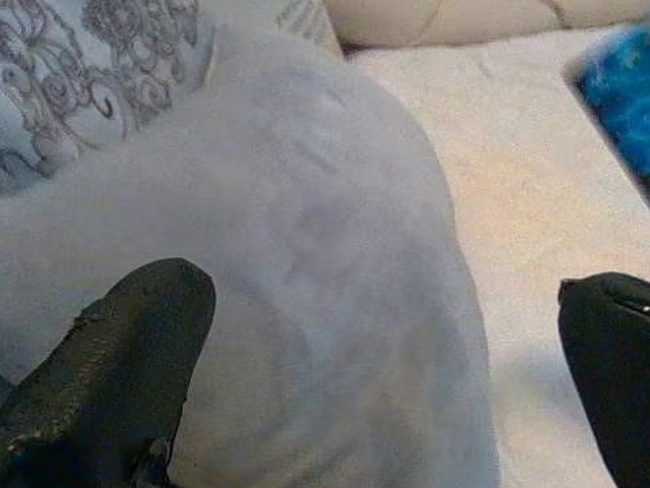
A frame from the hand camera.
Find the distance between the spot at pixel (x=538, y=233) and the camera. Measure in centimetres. 52.2cm
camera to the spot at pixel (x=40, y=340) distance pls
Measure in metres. 0.195m
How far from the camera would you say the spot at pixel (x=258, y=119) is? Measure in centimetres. 29.6cm
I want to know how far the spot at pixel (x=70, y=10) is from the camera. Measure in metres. 0.324m
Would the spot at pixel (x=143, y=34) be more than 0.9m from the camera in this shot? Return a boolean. False
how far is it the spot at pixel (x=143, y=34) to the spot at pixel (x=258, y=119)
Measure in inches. 6.2in
